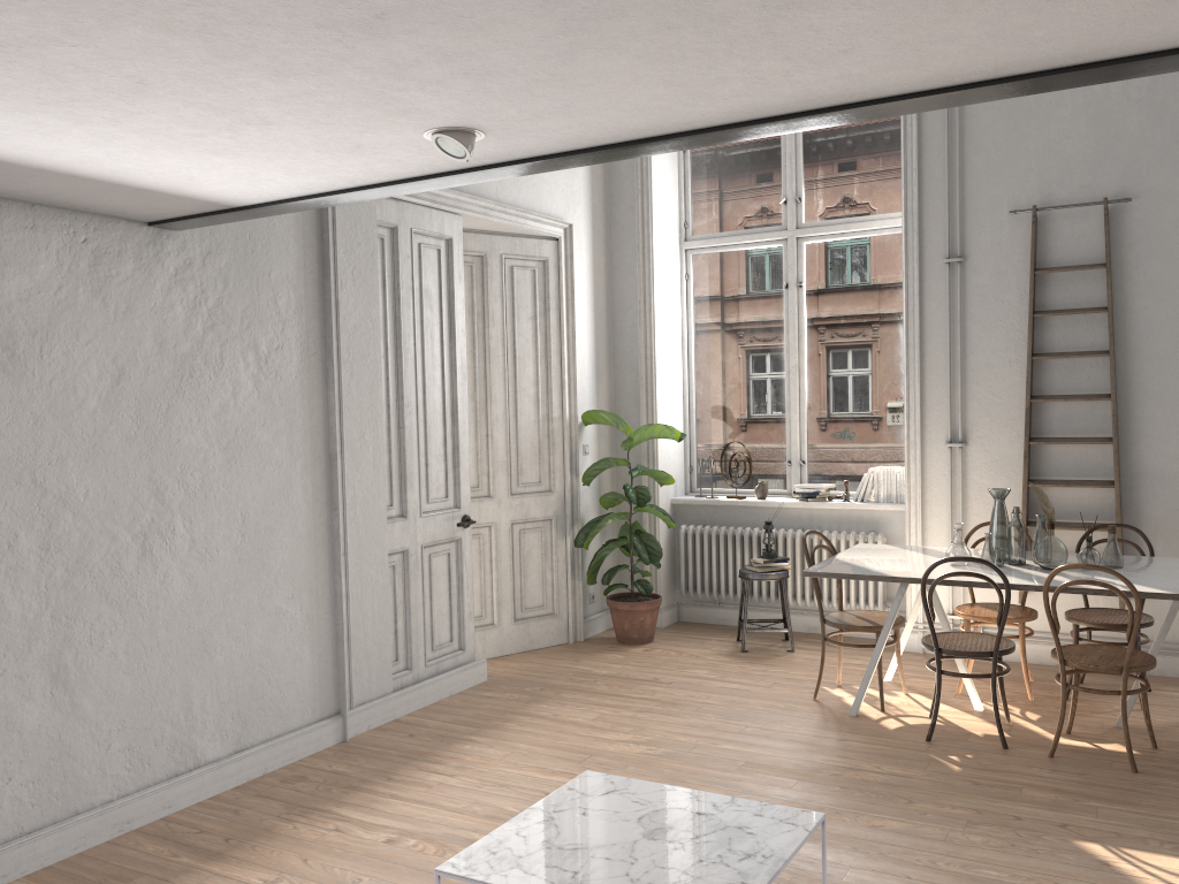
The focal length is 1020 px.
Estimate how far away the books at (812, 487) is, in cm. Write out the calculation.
Edges: (793, 488), (836, 487)
True size ≈ 30.6 cm
Apparent size = √((836 − 793)² + (488 − 487)²) = 43 px
Distance from the camera = focal length × true size ÷ apparent size = 1020 × 30.6 ÷ 43 = 725.9 cm
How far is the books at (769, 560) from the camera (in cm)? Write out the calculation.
Edges: (750, 560), (789, 559)
True size ≈ 26.9 cm
Apparent size = √((789 − 750)² + (560 − 559)²) = 39 px
Distance from the camera = focal length × true size ÷ apparent size = 1020 × 26.9 ÷ 39 = 703.5 cm
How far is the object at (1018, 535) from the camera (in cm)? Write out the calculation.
Edges: (1015, 506), (1018, 565)
True size ≈ 30.8 cm
Apparent size = √((1018 − 1015)² + (565 − 506)²) = 59 px
Distance from the camera = focal length × true size ÷ apparent size = 1020 × 30.8 ÷ 59 = 532.5 cm
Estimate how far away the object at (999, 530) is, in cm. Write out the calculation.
Edges: (999, 487), (998, 564)
True size ≈ 41.1 cm
Apparent size = √((999 − 998)² + (564 − 487)²) = 77 px
Distance from the camera = focal length × true size ÷ apparent size = 1020 × 41.1 ÷ 77 = 544.4 cm
